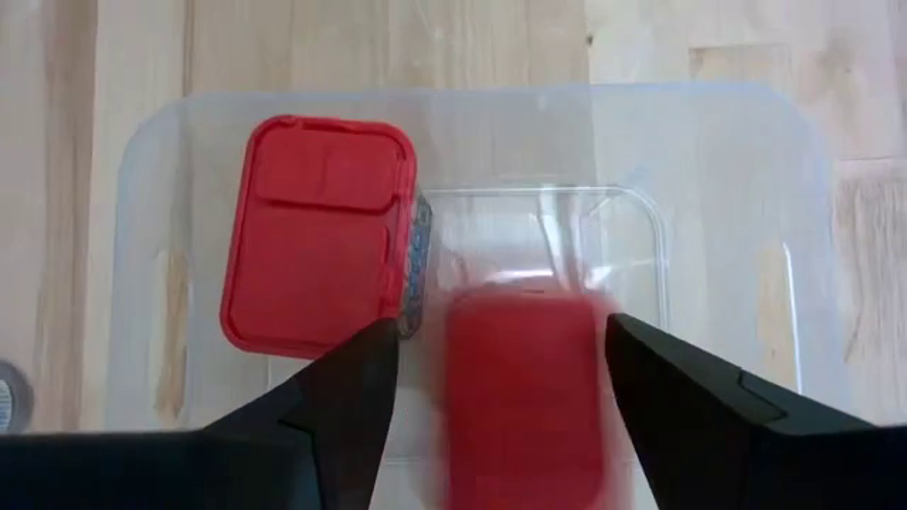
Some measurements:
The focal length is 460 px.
Prompt: In tool terms, how much left/right and up/down until the tool tip points at the red box @ (527,390)?
Response: right: 0.007 m, down: 0.014 m

Prompt: Estimate how far from the lens the red box @ (527,390) is.
Response: 0.111 m

